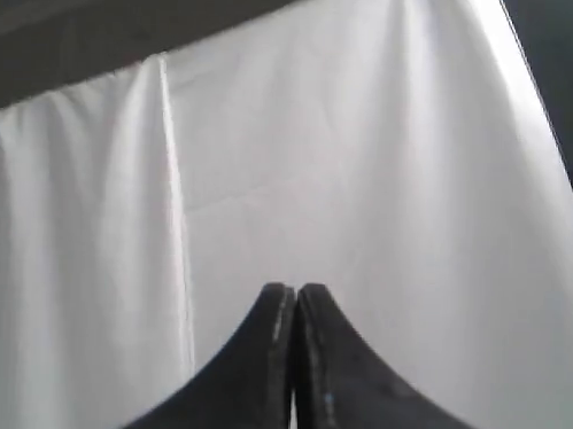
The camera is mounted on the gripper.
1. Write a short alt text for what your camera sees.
Dark gripper fingers pointing up in front of tall, pale hanging fabric.
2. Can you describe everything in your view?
Large, pale sheets of fabric hang down and fill most of the view, with a vertical seam or edge toward the left. The area above the fabric and at the upper right is dark grey. At the bottom, the dark fingers of your gripper come together, and they don't appear to be holding anything.
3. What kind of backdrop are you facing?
You are facing a backdrop of pale, hanging cloth, with a darker area above it.
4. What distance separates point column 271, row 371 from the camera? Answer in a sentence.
It's about 8.2 cm away.
